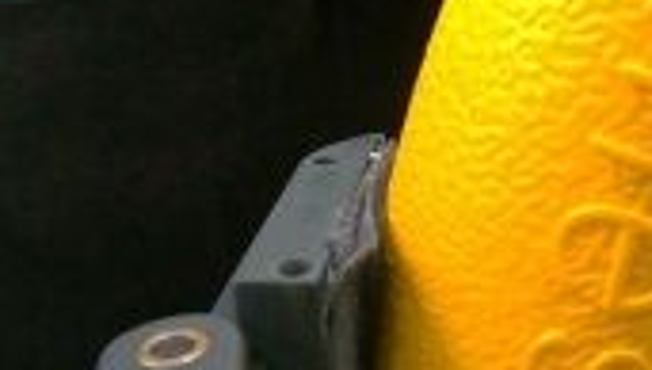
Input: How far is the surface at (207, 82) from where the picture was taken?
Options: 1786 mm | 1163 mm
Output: 1163 mm
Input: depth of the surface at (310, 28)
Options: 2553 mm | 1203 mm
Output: 1203 mm
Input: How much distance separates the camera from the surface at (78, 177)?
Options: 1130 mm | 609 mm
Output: 1130 mm
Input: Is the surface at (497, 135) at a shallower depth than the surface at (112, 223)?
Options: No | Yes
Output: Yes
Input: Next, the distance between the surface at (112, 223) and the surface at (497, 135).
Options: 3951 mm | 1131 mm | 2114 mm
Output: 1131 mm
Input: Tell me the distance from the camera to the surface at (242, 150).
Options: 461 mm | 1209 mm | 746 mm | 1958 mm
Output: 1209 mm
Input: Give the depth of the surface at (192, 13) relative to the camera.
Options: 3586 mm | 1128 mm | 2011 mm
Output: 1128 mm
